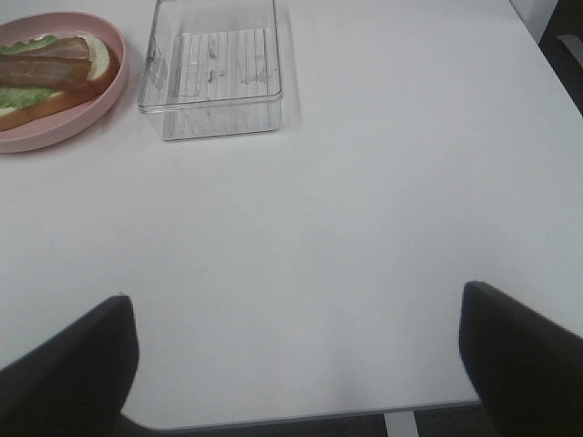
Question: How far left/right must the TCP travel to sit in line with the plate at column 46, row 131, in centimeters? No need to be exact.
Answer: My estimate is 22 cm to the left.

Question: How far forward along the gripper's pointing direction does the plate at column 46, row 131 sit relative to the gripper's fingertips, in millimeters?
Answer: Approx. 328 mm.

